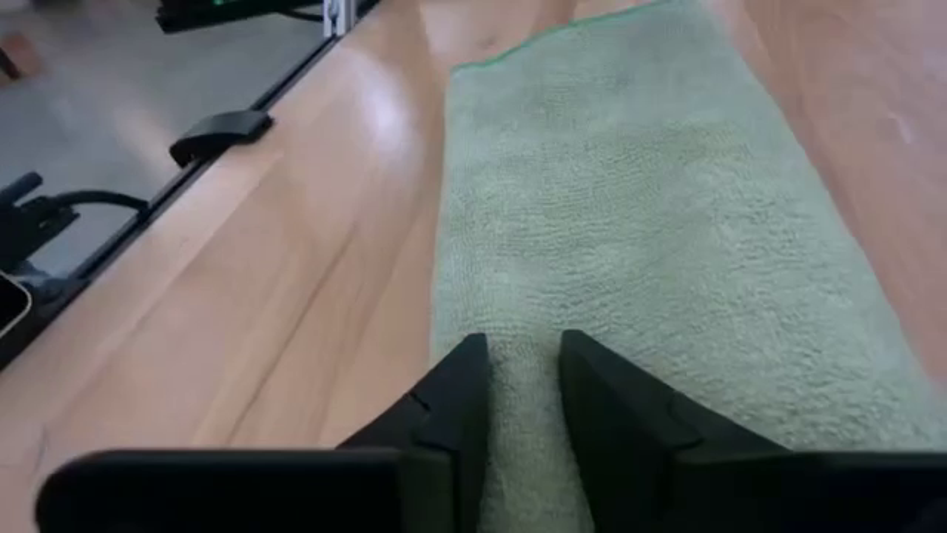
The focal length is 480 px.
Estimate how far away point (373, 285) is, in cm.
13.9
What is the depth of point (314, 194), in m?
0.178
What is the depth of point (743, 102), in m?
0.162
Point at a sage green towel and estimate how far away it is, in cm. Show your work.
Pixel: (642, 228)
Edge pixels: (433, 312), (838, 216)
Size in the image = sqrt((838 - 433)^2 + (312 - 216)^2) = 416 px
True size: about 10.8 cm
Depth = focal length * true size / size in the image = 480 * 10.8 / 416 = 12.5 cm
